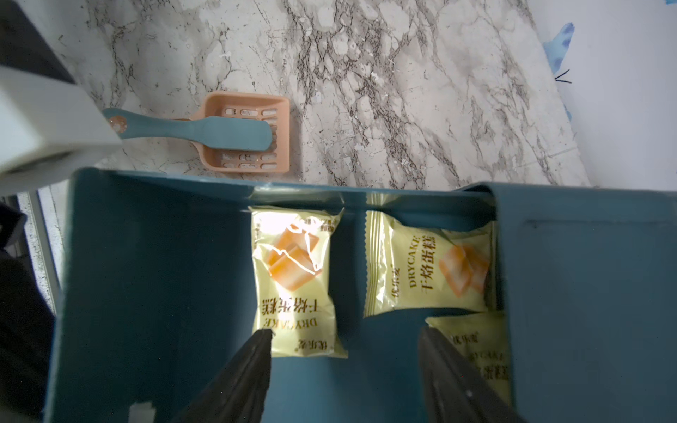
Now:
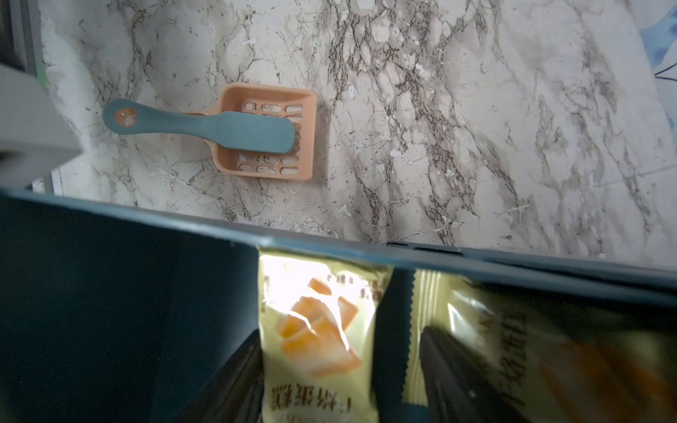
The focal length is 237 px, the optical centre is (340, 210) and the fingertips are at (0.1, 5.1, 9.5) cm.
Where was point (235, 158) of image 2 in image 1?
[219, 157]
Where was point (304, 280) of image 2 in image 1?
[284, 225]
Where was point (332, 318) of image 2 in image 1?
[303, 246]
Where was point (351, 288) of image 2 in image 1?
[314, 226]
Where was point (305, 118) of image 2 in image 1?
[280, 120]
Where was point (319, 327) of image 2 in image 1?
[294, 253]
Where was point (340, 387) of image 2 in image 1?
[309, 293]
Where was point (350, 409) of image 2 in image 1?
[316, 308]
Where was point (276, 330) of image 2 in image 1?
[264, 261]
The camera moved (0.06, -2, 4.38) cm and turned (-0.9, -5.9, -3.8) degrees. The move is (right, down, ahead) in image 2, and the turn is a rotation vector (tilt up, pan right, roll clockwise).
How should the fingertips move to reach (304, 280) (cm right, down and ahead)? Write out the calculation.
Same point in image 1: (284, 225)
Lens distortion: small
With the camera's turn undone = (284, 225) rotated by (0.9, 5.9, 3.8) degrees = (309, 218)
Shift in y = 218 - 280 = -62 px
Pixels from centre = 218 - 210 = 8 px
Depth = (focal length * move down - pixels from centre * move ahead) / shift = (237 * (-2) - 8 * 4.38) / (-62) = (-474 - 35.04) / (-62) = -509.04 / (-62) = 8.2 cm
Right of the camera = (x - centre x) * depth / focal length = (304 - 340) * 8.2 / 237 = -1.2 cm
Down from the camera = (y - centre y) * depth / focal length = (280 - 210) * 8.2 / 237 = 2.4 cm
From the fingertips = (right, down, depth) - fingertips = (-1.2, 2.4, 8.2) - (0.1, 5.1, 9.5) = (-1.3, -2.7, -1.3) cm
Would closing now pinch that exact spot? no
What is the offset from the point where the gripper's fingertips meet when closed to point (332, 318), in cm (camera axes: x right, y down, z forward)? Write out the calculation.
Same point in image 1: (303, 246)
Lens distortion: small
With the camera's turn undone = (303, 246) rotated by (0.9, 5.9, 3.8) degrees = (326, 240)
Shift in y = 240 - 318 = -78 px
Pixels from centre = 240 - 210 = 30 px
Depth = (focal length * move down - pixels from centre * move ahead) / shift = (237 * (-2) - 30 * 4.38) / (-78) = (-474 - 131.4) / (-78) = -605.4 / (-78) = 7.8 cm
Right of the camera ~ -0.3 cm
Down from the camera ~ 3.3 cm
From the fingertips = (right, down, depth) - fingertips = (-0.3, 3.3, 7.8) - (0.1, 5.1, 9.5) = (-0.4, -1.8, -1.7) cm
Would closing now pinch that exact spot? no
